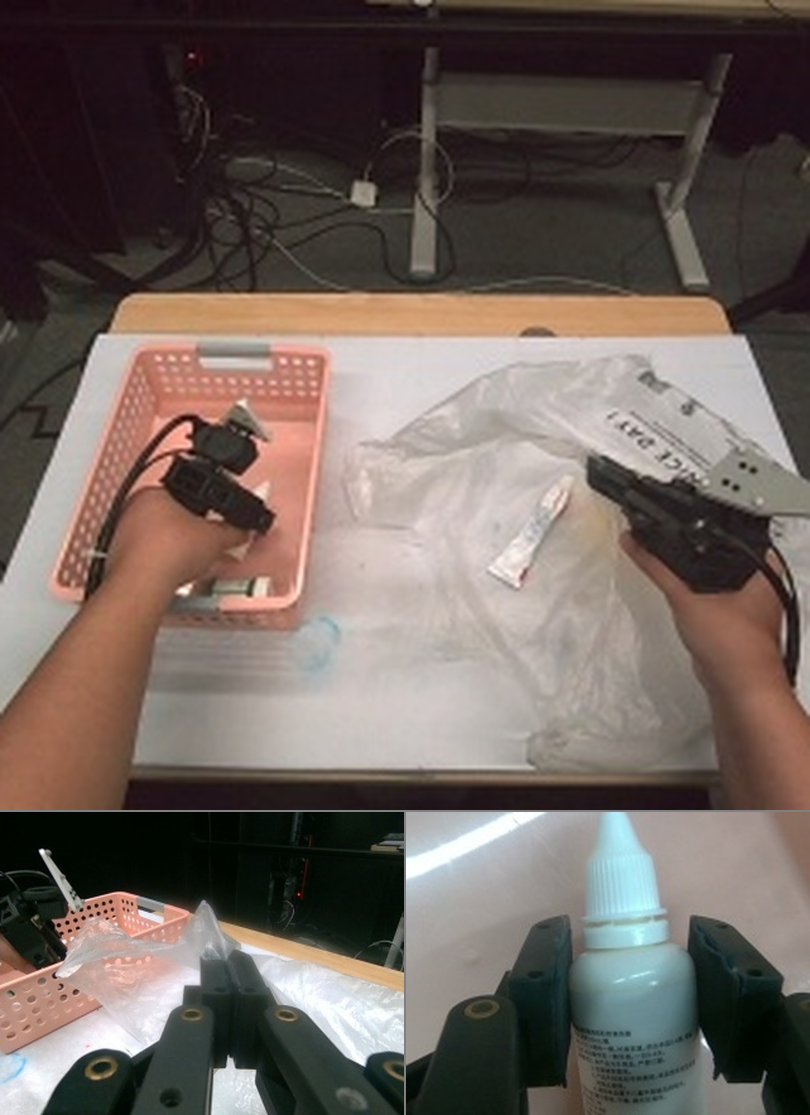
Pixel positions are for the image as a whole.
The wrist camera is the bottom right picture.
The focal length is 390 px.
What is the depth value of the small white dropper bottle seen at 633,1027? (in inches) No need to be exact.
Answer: 3 inches
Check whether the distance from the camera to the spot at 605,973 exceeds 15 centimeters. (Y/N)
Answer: N
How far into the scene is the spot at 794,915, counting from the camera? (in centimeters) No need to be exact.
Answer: 12 centimeters
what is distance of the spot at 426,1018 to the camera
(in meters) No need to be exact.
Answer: 0.11 meters
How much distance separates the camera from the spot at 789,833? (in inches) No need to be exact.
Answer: 4 inches
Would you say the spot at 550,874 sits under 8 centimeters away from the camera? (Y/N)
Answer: N
